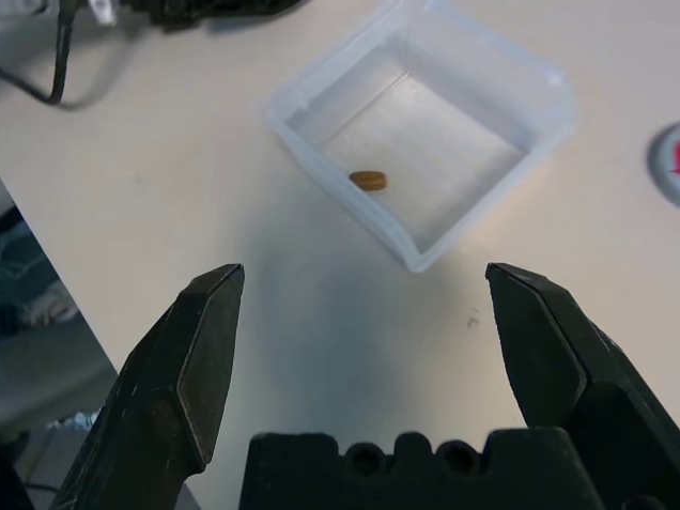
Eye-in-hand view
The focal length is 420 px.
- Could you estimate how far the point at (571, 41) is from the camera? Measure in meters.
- It's roughly 0.228 m from the lens.
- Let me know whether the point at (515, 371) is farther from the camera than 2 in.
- Yep
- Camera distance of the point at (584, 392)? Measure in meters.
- 0.076 m or so.
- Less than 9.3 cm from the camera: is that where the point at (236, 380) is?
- Nope
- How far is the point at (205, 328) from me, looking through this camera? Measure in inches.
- I'd estimate 3.8 in.
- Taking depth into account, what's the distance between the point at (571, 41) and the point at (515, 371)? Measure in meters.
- The distance is about 0.207 m.
